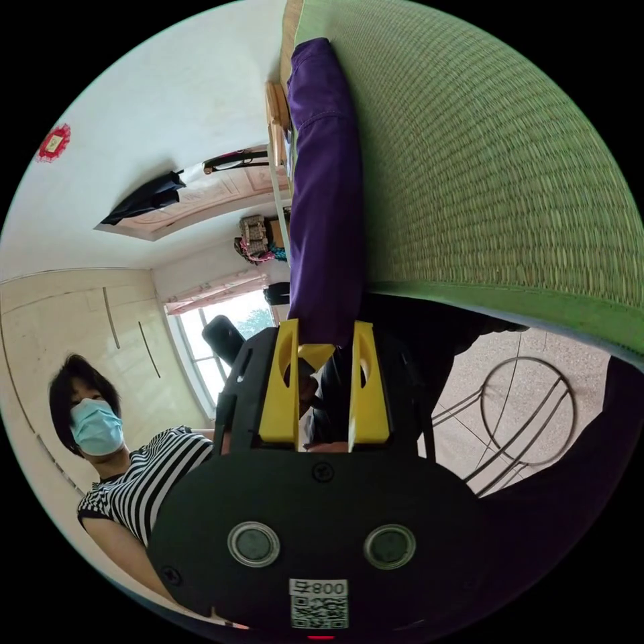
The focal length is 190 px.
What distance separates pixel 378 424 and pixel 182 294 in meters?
3.628

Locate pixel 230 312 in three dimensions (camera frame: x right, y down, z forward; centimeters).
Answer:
(-169.9, -29.4, 313.1)

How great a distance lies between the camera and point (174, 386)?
9.003 ft

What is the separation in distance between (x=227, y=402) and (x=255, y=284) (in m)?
3.031

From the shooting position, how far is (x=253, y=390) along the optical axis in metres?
0.073

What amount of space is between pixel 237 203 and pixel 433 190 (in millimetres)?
2306

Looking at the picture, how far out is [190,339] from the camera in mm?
3204

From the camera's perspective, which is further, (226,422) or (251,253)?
(251,253)

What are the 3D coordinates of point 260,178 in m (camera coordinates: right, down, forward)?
(-0.600, -1.395, 1.366)

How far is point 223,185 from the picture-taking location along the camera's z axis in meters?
1.264

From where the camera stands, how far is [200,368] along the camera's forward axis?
340.0 cm

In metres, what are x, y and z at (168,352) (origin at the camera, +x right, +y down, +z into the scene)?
(-2.905, 0.441, 2.756)

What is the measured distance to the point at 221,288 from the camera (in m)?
2.729

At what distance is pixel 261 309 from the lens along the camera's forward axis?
3203 millimetres

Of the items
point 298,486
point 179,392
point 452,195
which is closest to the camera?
point 298,486

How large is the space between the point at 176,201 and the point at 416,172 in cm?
169.2

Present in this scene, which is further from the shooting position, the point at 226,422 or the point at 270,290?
the point at 270,290

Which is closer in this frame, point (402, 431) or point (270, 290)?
point (402, 431)

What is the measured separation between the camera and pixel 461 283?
0.075 m

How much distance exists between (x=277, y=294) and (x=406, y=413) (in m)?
2.952

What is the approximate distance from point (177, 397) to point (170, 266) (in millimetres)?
2370

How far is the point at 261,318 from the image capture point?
3.256m

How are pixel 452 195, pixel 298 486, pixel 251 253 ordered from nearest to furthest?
pixel 298 486, pixel 452 195, pixel 251 253
